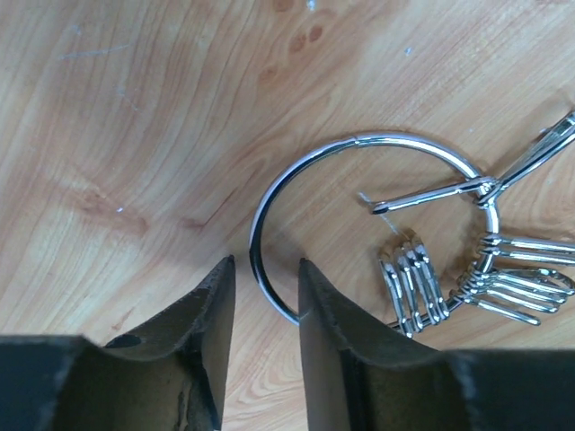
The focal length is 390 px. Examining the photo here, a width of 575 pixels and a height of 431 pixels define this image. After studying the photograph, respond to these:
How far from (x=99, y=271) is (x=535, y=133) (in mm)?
162

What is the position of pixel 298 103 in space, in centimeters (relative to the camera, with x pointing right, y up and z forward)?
(0.3, 3.2, 11.3)

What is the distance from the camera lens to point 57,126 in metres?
0.119

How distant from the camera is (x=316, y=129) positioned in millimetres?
118

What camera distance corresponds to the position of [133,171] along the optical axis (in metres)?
0.128

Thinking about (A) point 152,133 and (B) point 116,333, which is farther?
(B) point 116,333

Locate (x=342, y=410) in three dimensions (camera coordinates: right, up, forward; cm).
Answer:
(0.8, -3.0, 6.0)

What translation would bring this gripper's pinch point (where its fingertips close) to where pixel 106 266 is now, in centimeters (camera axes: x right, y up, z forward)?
(-6.5, -0.2, 0.5)

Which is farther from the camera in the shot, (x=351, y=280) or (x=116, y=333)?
(x=116, y=333)

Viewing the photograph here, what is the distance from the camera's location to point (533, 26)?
100 mm

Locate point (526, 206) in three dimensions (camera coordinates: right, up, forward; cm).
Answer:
(8.0, 0.3, 13.2)

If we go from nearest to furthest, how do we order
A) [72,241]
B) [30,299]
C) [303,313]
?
[303,313] < [72,241] < [30,299]

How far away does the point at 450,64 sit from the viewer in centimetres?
10.6

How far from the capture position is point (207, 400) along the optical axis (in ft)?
0.248

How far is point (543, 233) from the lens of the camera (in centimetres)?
13.9

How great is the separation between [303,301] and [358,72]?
2.74 inches

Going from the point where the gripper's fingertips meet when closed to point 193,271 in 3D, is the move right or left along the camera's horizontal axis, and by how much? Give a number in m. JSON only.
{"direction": "left", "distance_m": 0.030}

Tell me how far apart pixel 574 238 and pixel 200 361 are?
13.8cm

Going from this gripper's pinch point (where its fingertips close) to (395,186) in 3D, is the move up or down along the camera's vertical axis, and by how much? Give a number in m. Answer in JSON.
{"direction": "up", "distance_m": 0.028}

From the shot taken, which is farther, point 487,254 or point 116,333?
point 116,333

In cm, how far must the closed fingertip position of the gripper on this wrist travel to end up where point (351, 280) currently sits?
3.5

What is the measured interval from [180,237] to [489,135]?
0.356 ft

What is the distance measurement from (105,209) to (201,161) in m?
0.043

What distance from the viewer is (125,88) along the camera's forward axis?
0.111m

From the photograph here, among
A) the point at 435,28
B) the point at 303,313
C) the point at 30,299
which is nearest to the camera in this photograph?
the point at 435,28

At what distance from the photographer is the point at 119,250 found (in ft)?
0.488

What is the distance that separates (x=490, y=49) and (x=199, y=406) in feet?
0.359
